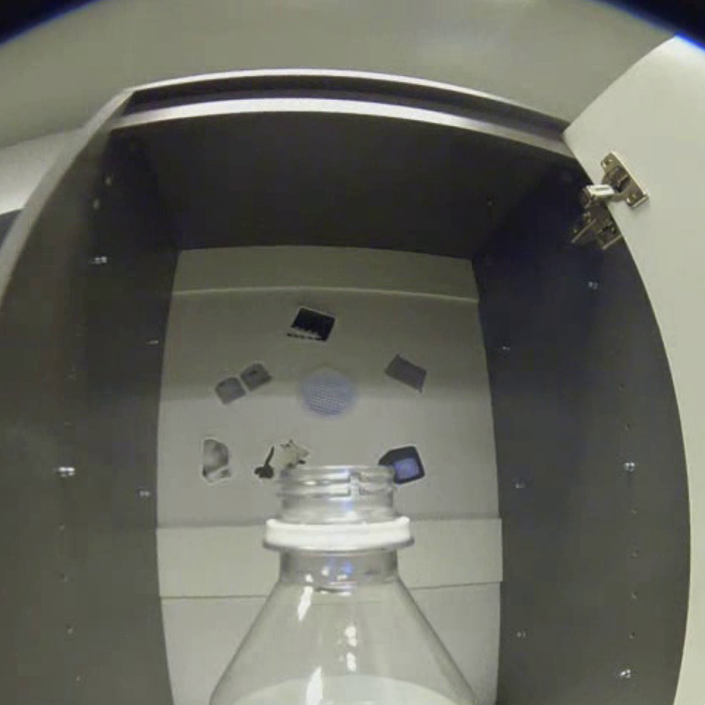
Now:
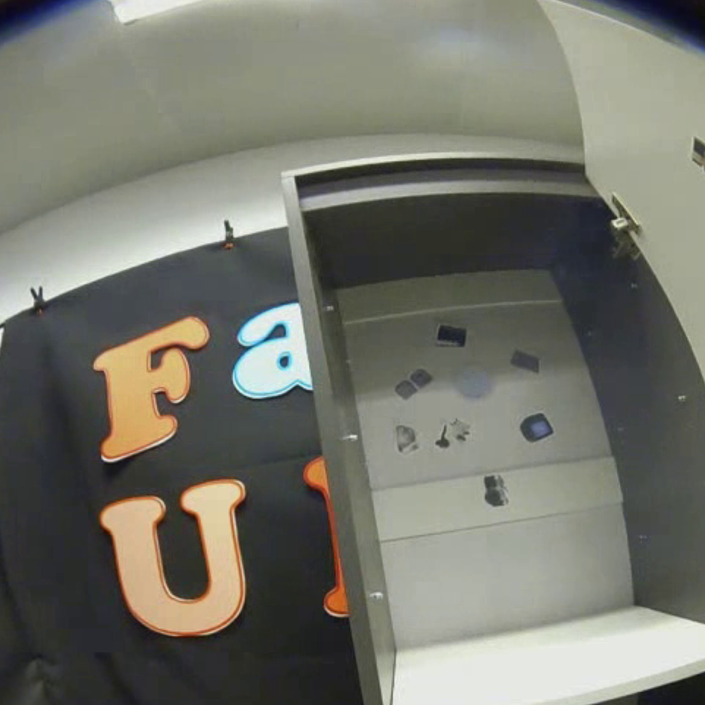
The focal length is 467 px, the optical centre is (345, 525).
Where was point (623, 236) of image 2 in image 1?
[598, 212]
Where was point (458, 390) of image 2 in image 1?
[302, 400]
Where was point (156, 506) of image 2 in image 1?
out of view
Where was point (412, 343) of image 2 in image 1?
[255, 329]
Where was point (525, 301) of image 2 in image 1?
[427, 293]
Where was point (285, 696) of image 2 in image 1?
out of view
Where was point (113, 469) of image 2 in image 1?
out of view
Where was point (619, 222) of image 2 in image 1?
[598, 189]
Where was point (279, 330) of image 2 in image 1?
hidden
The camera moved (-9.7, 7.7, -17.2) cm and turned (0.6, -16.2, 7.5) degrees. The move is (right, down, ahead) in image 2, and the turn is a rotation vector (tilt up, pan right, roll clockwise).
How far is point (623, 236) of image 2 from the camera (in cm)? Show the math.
Same point in image 1: (598, 212)
Lens distortion: too large to triangulate
Estimated depth ~ 35.6 cm
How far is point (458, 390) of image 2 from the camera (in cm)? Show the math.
Same point in image 1: (302, 400)
Lens distortion: too large to triangulate
Estimated depth ~ 62.1 cm
